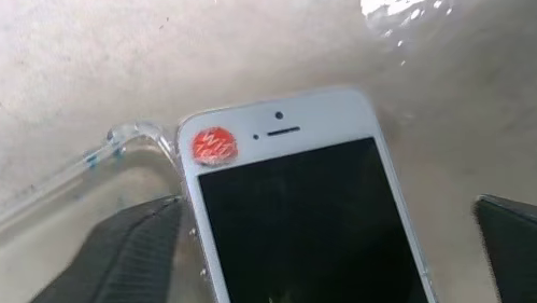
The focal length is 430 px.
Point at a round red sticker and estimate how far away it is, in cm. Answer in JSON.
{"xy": [214, 146], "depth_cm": 10.9}
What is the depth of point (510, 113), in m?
0.130
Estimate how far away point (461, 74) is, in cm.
13.1
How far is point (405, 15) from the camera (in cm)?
13.4
